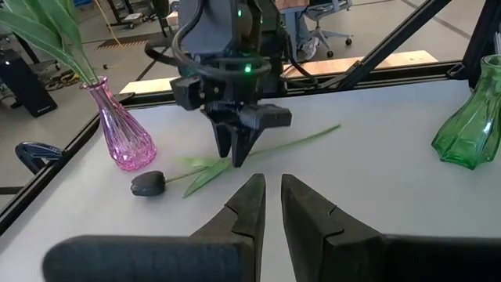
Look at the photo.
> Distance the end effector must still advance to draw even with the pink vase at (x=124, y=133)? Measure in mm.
268 mm
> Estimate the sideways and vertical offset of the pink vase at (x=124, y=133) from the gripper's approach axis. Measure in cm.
20.5 cm to the left, 6.2 cm down
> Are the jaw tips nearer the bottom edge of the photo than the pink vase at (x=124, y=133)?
yes
